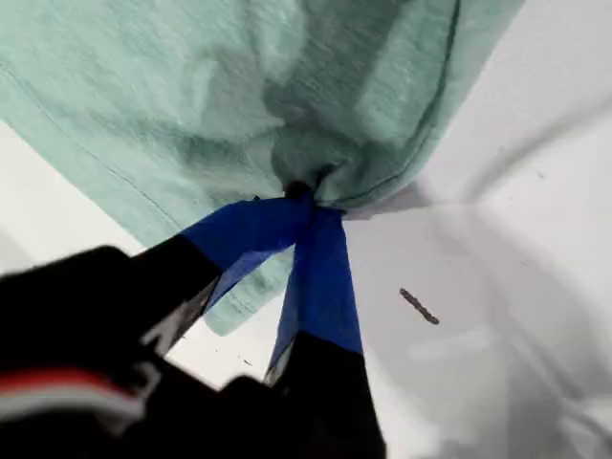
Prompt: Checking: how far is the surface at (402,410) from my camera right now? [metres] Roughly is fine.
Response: 0.20 m.

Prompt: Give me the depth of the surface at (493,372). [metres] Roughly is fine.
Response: 0.17 m.

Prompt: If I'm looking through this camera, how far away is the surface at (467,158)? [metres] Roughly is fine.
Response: 0.13 m.

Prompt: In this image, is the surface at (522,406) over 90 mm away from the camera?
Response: Yes.

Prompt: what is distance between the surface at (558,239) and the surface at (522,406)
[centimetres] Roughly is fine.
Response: 8 cm.

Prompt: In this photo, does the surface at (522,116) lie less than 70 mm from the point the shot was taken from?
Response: No.

